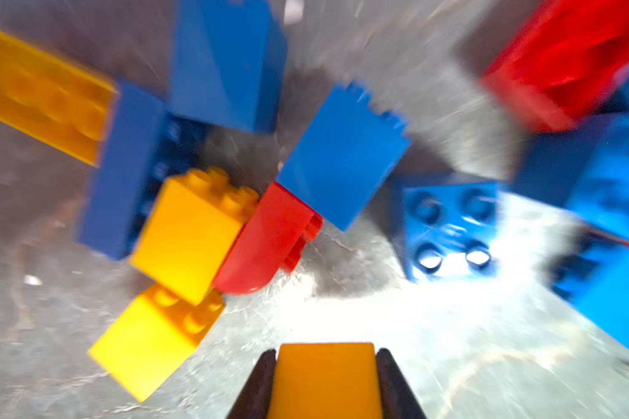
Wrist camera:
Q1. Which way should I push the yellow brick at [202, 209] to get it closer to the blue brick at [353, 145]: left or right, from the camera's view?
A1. Right

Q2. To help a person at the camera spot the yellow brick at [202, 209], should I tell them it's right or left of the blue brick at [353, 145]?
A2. Left

